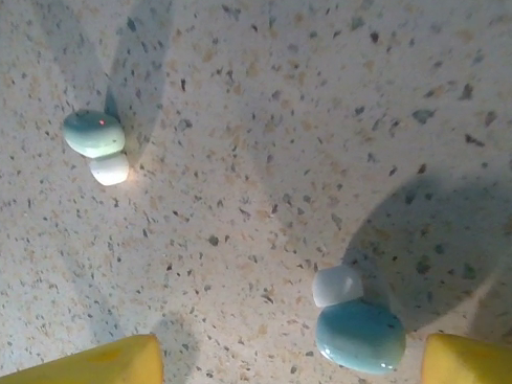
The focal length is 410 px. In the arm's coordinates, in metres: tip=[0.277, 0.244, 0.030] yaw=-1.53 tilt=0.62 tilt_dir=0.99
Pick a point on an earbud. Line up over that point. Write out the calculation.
Earbud: pixel (359, 335)
Where the gripper would land: (314, 337)
Gap right in the picture ≈ 0.012 m
Gap up in the picture ≈ 0.004 m
Picture right, in the arm's axes = (cos(yaw), sin(yaw)) = (cos(-1.53), sin(-1.53)) = (0.041, -0.999)
Picture up, in the arm's axes = (-sin(yaw), cos(yaw)) = (0.999, 0.041)
Move = gap right × picture right + gap up × picture up = 0.012 × (0.041, -0.999) + 0.004 × (0.999, 0.041) = (0.004, -0.012) m
New position = tip + move = (0.277, 0.244) + (0.004, -0.012) = (0.281, 0.232) m
Length of the move = √(0.004² + (-0.012)²) = 0.013 m
Lined up to begin with (within 0.02 m)? 0.013 < 0.02, so yes
